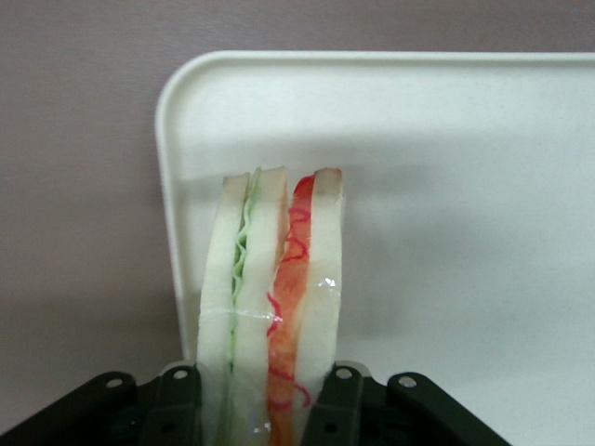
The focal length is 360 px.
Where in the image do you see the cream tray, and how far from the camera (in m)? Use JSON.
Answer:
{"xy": [447, 140], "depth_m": 0.183}

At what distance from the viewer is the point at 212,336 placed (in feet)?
0.36

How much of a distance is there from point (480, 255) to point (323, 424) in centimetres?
15.5

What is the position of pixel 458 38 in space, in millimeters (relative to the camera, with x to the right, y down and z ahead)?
(76, -90, 171)

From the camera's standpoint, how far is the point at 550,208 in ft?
0.65

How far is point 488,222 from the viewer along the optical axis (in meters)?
0.20

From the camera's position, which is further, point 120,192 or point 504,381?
point 504,381

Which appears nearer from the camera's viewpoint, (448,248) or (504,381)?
(448,248)

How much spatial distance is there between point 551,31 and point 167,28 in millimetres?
181

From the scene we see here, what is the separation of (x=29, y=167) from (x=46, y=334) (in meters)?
0.10

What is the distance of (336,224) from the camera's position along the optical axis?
0.12 meters

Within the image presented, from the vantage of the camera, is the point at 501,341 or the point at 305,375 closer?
the point at 305,375

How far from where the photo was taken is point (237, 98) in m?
0.17

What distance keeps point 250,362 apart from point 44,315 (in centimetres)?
16.8

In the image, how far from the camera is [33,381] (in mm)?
222

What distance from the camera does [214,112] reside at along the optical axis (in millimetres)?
174

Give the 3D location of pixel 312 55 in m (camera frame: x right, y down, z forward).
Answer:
(0.006, -0.081, 0.168)

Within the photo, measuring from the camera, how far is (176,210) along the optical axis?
7.35 inches

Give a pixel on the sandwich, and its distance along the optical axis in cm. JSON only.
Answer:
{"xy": [275, 279], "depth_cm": 11.5}
